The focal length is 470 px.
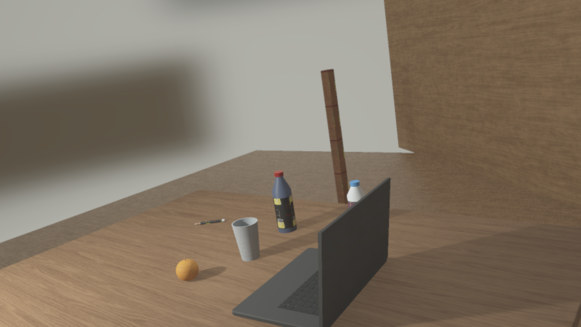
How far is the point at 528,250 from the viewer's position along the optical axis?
3.904 ft

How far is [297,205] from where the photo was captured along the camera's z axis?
181.0 centimetres

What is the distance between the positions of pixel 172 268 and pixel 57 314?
1.059 feet

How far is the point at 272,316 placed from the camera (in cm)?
104.4

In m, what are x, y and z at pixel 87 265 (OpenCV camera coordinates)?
(-0.658, 0.329, 1.539)

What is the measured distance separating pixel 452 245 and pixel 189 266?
2.339 feet

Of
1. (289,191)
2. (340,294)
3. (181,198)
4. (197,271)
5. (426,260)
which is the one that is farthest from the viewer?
(181,198)

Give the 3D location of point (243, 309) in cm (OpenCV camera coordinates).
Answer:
(-10.8, 33.6, 109.0)

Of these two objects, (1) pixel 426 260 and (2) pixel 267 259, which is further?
(2) pixel 267 259

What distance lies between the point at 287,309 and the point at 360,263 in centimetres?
19.4

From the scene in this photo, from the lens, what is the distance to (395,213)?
157.9 cm

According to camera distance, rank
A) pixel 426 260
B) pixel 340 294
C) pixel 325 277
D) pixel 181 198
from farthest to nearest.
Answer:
pixel 181 198 → pixel 426 260 → pixel 340 294 → pixel 325 277

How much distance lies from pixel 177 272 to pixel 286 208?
41.0 cm

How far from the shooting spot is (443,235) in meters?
1.35

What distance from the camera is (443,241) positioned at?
4.302ft

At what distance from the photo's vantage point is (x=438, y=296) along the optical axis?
1.04m

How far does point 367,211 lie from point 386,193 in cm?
11.5

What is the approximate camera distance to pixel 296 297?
110.9 cm

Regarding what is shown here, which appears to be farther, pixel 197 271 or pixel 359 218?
pixel 197 271

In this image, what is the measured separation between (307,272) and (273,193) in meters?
0.37

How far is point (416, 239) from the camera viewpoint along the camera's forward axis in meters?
1.35

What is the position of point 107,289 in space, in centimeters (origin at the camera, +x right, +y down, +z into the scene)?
(-51.5, 35.4, 133.8)
